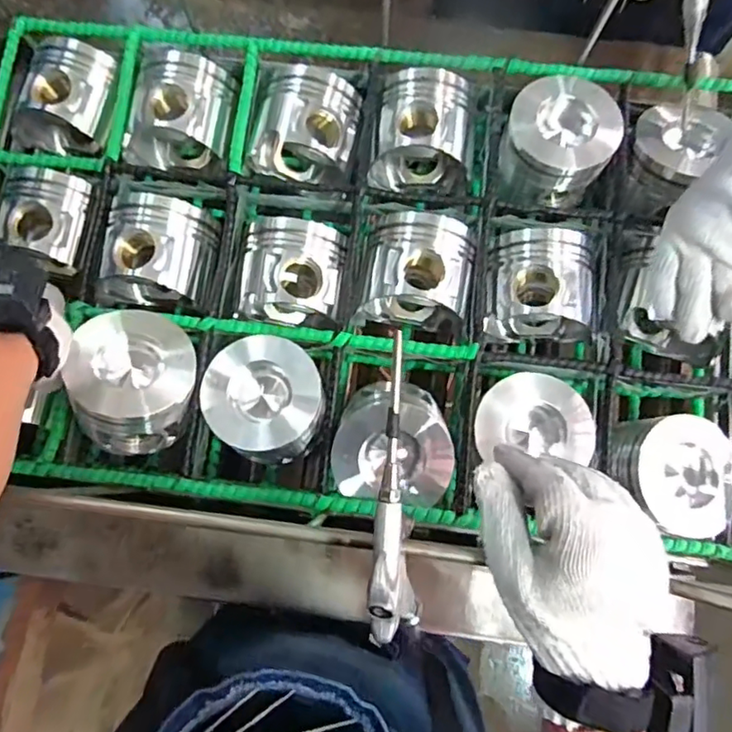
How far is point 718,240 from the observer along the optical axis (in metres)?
0.484

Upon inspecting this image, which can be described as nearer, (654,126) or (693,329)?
(693,329)

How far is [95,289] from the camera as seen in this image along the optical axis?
1.934 ft

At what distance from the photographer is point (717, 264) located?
505 millimetres

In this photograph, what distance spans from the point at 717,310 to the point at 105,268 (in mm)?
576

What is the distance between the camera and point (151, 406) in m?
0.522

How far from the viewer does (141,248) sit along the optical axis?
58.3cm

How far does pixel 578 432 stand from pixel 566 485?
0.763 feet

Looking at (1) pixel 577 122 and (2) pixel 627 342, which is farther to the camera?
(2) pixel 627 342

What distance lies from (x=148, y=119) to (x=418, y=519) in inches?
18.67

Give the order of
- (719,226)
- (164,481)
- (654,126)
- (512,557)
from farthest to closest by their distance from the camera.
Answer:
(654,126) > (164,481) > (719,226) > (512,557)

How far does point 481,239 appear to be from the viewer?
0.579 m

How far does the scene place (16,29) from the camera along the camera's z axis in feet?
2.014

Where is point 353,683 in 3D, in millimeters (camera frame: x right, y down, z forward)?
(-10, 250, 452)

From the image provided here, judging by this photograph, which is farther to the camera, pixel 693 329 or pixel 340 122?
pixel 340 122

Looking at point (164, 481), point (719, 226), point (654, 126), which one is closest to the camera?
point (719, 226)

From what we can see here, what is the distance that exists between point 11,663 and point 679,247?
1.191 metres

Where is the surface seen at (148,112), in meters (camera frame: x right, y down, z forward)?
(-0.218, -0.255, 0.579)

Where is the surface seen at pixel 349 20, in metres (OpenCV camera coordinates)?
(-0.025, -0.520, 0.873)

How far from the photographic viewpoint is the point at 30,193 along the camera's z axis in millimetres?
583

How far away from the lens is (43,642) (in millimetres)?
1107

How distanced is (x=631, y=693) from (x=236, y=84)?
25.07 inches

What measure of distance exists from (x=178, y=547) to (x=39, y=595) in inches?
26.27
